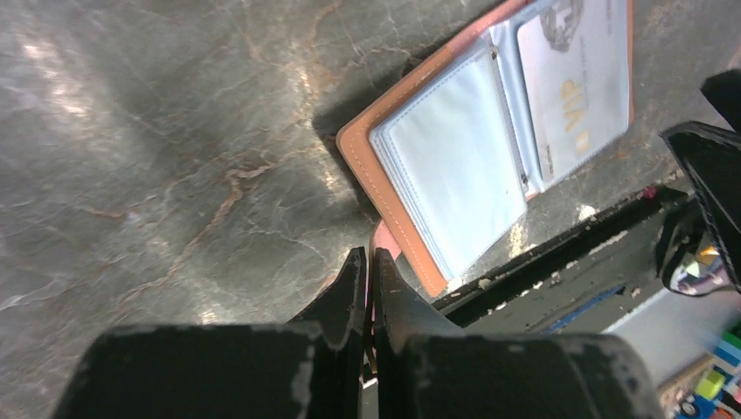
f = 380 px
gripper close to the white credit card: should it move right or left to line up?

Right

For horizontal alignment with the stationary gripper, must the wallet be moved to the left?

Yep

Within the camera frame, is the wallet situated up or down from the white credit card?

Down

